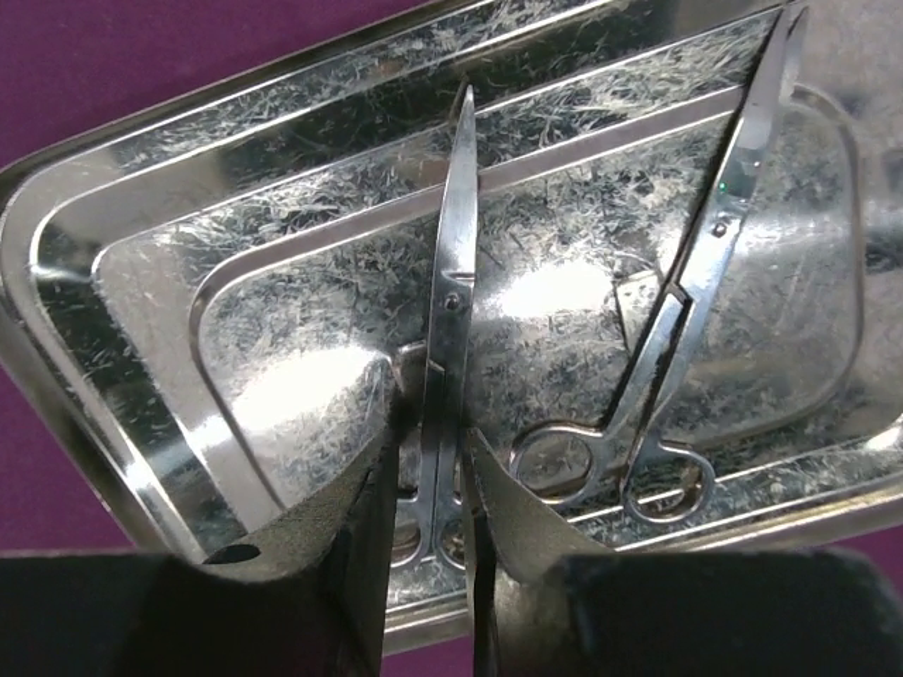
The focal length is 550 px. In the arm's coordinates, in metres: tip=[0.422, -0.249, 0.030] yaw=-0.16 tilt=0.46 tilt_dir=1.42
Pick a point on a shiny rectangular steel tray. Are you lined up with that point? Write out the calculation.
Shiny rectangular steel tray: pixel (99, 282)
Spot straight below the gripper: (430, 427)
Gap right in the picture ≈ -0.082 m
Gap up in the picture ≈ 0.040 m
Picture right, in the arm's axes = (cos(yaw), sin(yaw)) = (cos(-0.16), sin(-0.16)) = (0.987, -0.159)
Picture up, in the arm's axes = (-sin(yaw), cos(yaw)) = (0.159, 0.987)
Move = gap right × picture right + gap up × picture up = -0.082 × (0.987, -0.159) + 0.040 × (0.159, 0.987) = (-0.075, 0.053) m
New position = tip + move = (0.422, -0.249) + (-0.075, 0.053) = (0.347, -0.196) m
Distance to move = √((-0.075)² + 0.053²) = 0.092 m
Lined up (within 0.02 m)? 0.092 ≥ 0.02, so no
